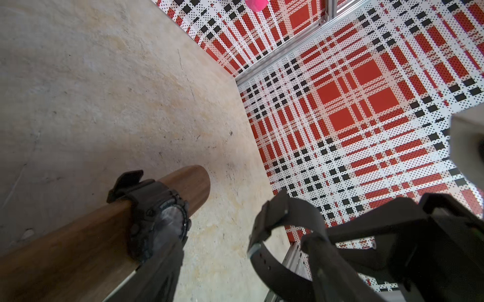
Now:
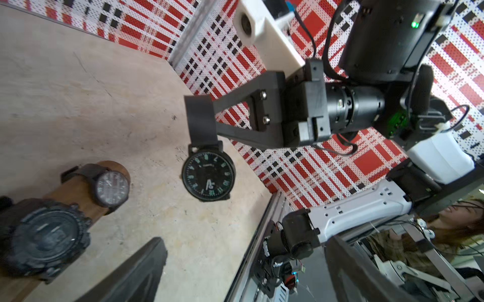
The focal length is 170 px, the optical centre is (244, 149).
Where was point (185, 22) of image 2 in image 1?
[264, 54]
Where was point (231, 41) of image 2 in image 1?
[298, 84]
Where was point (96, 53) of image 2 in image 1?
[191, 55]
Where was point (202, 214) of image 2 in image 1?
[235, 244]
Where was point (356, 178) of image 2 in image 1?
hidden
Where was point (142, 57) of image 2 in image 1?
[218, 69]
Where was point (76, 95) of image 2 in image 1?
[171, 87]
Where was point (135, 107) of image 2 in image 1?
[207, 113]
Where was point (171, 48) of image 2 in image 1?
[242, 70]
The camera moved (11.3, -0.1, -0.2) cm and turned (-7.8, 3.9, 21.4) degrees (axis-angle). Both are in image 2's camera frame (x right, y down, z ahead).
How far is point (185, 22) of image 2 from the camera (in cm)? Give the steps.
Match in image 1: (264, 54)
Lens distortion: small, but non-square pixels can throw off triangulation
Depth by eye ≈ 71.4 cm
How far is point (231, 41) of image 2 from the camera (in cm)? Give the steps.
Match in image 1: (298, 84)
Lens distortion: small, but non-square pixels can throw off triangulation
Depth by eye ≈ 71.5 cm
